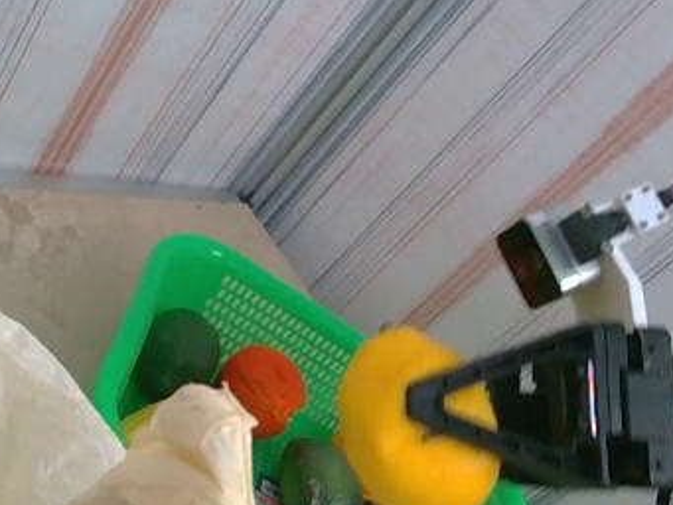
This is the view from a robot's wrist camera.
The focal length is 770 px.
camera distance difference the spot at pixel (389, 68) vs the spot at pixel (668, 28)	5.6 inches
depth reading for the spot at pixel (541, 89)	31.2 inches
estimated 3D distance, the spot at pixel (302, 358) to the spot at pixel (322, 20)	14.4 inches
d(the spot at pixel (541, 89), the spot at pixel (668, 28))	4.8 inches
Euclidean the spot at pixel (377, 77)–the spot at pixel (664, 389)	24.8 inches
camera range to the spot at pixel (664, 389)	12.0 inches
